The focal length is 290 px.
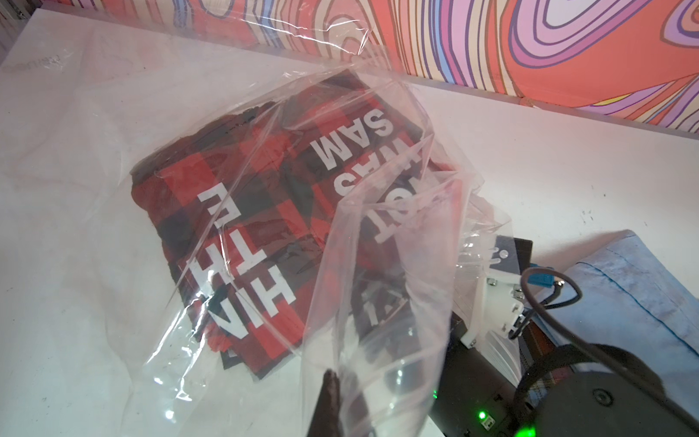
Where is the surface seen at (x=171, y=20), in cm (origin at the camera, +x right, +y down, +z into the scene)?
(-26.5, -27.4, 42.4)

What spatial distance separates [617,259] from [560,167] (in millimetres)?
146

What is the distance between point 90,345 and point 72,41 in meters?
0.371

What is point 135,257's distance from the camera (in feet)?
0.956

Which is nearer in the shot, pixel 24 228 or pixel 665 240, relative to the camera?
pixel 24 228

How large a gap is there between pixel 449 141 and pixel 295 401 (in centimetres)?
37.9

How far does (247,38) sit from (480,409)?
0.504 m

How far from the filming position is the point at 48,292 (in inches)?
10.39

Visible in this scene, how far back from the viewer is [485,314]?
23.3cm

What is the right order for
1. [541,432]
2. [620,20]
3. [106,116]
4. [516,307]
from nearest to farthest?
[541,432] → [516,307] → [106,116] → [620,20]

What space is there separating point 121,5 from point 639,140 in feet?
2.818

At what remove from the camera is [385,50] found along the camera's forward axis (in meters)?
0.466

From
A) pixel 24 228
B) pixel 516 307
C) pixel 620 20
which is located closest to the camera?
pixel 516 307

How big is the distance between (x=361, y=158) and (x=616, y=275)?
37.7cm

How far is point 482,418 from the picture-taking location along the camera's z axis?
179mm

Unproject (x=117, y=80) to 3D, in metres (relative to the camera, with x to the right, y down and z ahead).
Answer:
(-0.301, -0.167, 0.365)

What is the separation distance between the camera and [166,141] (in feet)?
1.136

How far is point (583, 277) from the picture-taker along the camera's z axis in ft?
1.304

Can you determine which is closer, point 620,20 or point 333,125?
point 333,125

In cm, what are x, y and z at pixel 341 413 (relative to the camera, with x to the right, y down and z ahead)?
(-0.2, 4.7, 7.3)

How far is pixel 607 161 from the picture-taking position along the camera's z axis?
49.6 cm

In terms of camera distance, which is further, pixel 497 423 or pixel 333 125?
pixel 333 125

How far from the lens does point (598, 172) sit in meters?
0.483
